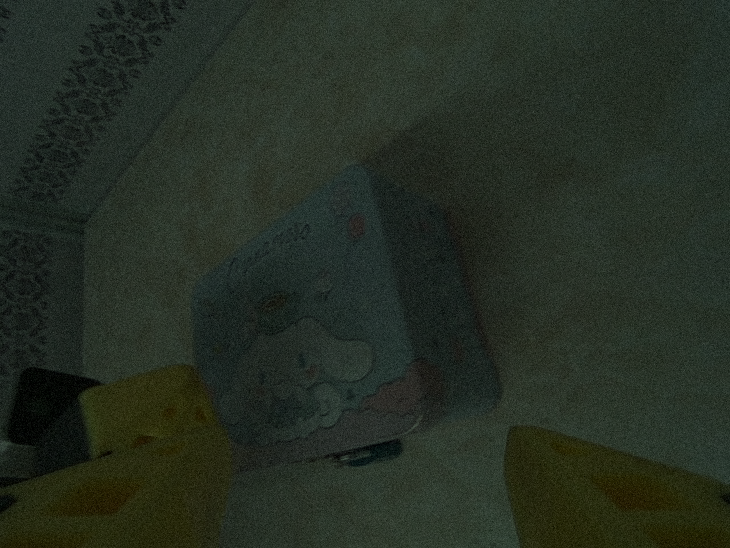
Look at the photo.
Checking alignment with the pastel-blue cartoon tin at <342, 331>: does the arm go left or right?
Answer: Left.
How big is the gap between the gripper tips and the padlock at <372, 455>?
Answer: 17.0 cm.
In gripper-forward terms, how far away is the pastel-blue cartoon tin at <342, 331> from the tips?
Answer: 11.0 cm.
